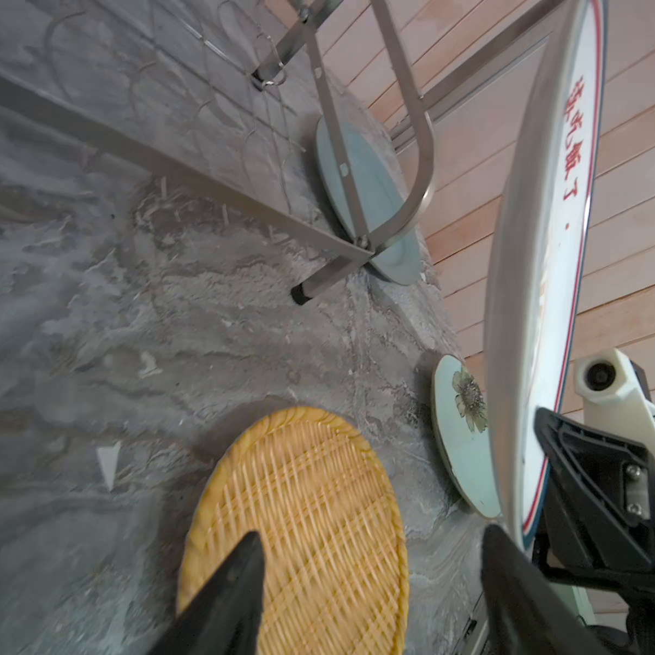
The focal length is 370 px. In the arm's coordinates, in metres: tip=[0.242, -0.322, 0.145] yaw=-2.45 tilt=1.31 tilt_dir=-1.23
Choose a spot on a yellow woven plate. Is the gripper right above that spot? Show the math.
Yellow woven plate: at (297, 483)
Where the gripper would land: (122, 594)
Gap right in the image ≈ 0.080 m
Gap up in the image ≈ 0.062 m
Image right, in the arm's axes = (cos(yaw), sin(yaw)) = (cos(-2.45), sin(-2.45)) = (-0.770, -0.638)
Image up, in the arm's axes = (-sin(yaw), cos(yaw)) = (0.638, -0.770)
Move = gap right * image right + gap up * image up = 0.080 * (-0.770, -0.638) + 0.062 * (0.638, -0.770) = (-0.022, -0.099) m
Target = tip + move = (0.242, -0.322) + (-0.022, -0.099) = (0.220, -0.421) m
Length of the move = sqrt((-0.022)^2 + (-0.099)^2) = 0.101 m
Lined up (within 0.02 m)? 0.101 >= 0.02, so no
